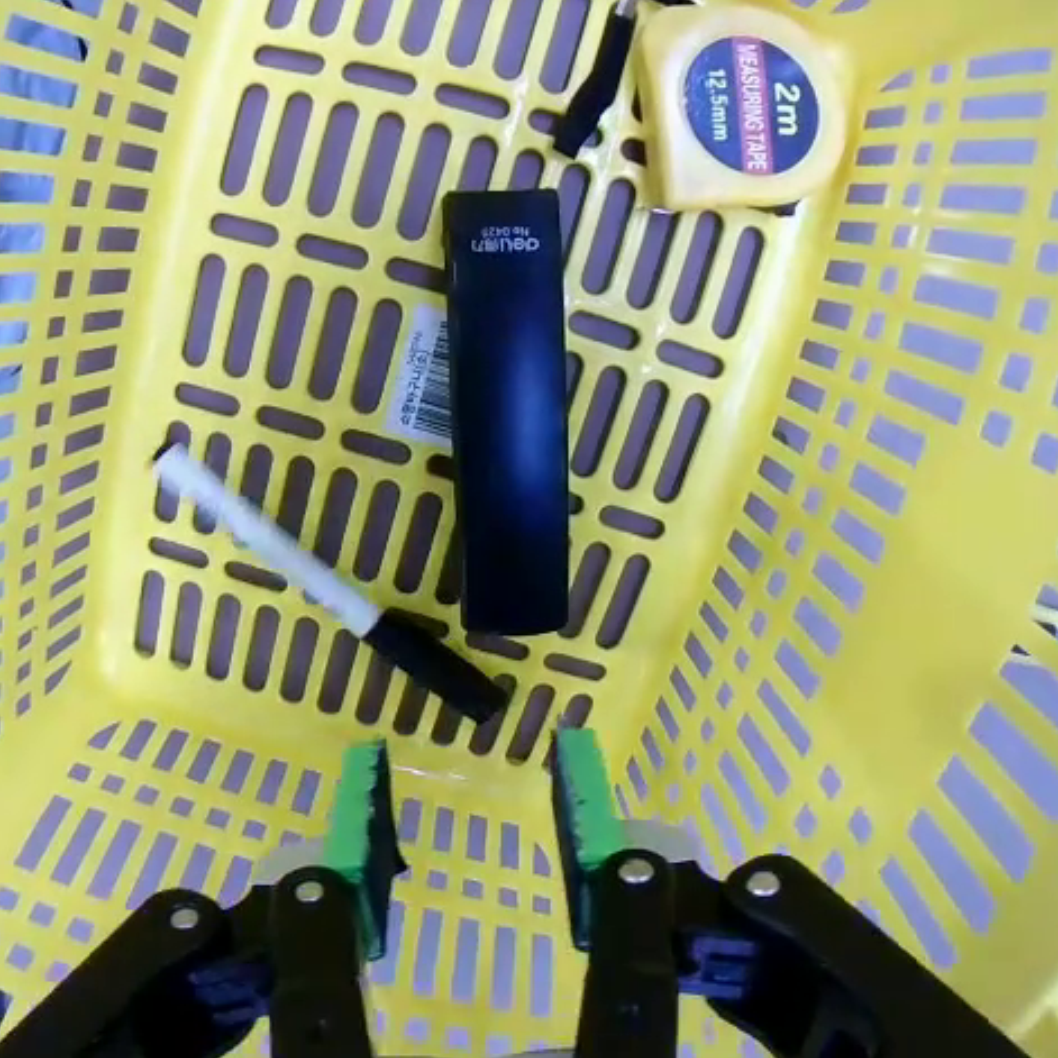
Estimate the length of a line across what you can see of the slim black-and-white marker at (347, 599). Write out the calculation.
True size ≈ 13.6 cm
Edge pixels: (157, 457), (495, 711)
Size in the image = √((495 - 157)² + (711 - 457)²) = 423 px
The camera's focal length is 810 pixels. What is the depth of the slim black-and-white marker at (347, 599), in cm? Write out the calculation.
Depth = focal length × true size / size in the image = 810 × 13.6 / 423 = 26.0 cm
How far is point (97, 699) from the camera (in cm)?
27.1
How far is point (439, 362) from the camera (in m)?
0.235
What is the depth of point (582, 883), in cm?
10.9
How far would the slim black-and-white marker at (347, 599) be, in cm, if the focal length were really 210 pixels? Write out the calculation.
Depth = focal length × true size / size in the image = 210 × 13.6 / 423 = 6.8 cm
